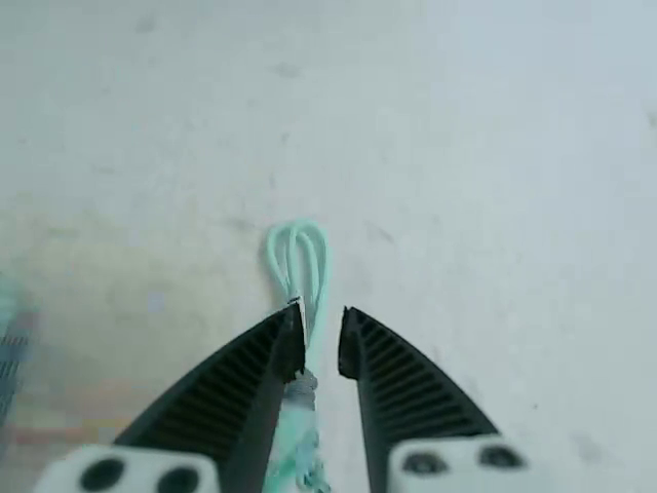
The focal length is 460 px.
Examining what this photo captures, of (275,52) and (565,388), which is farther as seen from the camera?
(275,52)

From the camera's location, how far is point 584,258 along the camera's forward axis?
30.2 cm

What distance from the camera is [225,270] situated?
0.277 meters

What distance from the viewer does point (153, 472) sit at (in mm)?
72

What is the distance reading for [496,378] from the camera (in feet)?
0.862

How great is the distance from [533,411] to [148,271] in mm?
233

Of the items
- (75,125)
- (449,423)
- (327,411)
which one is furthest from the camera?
(75,125)

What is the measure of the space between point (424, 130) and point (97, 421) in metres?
0.273

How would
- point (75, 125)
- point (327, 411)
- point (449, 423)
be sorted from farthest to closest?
point (75, 125)
point (327, 411)
point (449, 423)

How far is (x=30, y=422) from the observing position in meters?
0.233

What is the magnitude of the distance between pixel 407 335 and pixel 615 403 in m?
0.123

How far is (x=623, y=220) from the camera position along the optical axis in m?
0.318

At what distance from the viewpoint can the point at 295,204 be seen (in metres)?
0.301

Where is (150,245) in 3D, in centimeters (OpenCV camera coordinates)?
(-11.3, -0.1, 28.0)

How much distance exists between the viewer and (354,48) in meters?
0.366

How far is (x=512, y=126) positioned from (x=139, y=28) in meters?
0.296

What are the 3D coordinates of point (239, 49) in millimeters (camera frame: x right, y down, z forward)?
(-76, -152, 357)

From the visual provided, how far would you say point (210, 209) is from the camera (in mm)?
294

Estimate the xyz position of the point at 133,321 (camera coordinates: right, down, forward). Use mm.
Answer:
(-114, 42, 259)

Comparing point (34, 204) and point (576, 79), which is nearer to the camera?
point (34, 204)

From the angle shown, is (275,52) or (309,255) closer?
(309,255)

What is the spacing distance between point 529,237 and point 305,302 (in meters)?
0.154

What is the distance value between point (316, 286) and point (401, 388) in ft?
0.569
